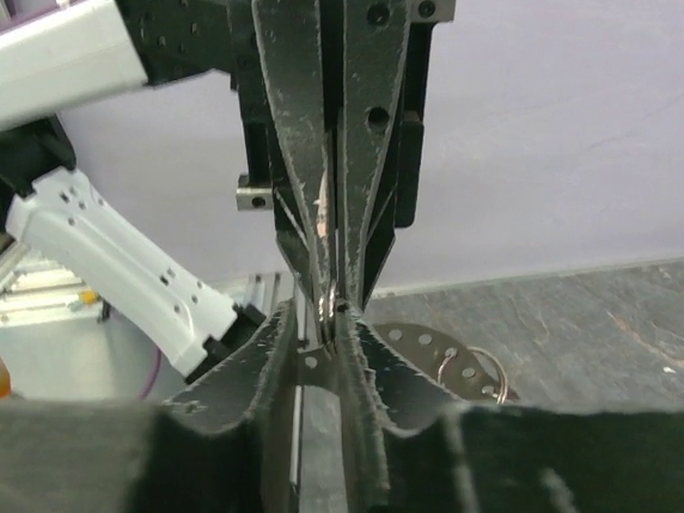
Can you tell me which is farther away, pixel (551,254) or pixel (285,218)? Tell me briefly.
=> Pixel (551,254) lies farther out.
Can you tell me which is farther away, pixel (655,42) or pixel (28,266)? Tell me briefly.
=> Pixel (28,266) lies farther out.
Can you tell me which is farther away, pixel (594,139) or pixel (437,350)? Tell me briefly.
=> Pixel (594,139) lies farther out.
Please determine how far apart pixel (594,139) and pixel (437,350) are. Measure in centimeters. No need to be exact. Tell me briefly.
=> Straight line: 36 centimetres.
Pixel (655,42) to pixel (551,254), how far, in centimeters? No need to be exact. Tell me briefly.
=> Approximately 30 centimetres.
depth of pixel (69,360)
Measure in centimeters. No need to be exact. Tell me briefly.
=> The depth is 66 centimetres.
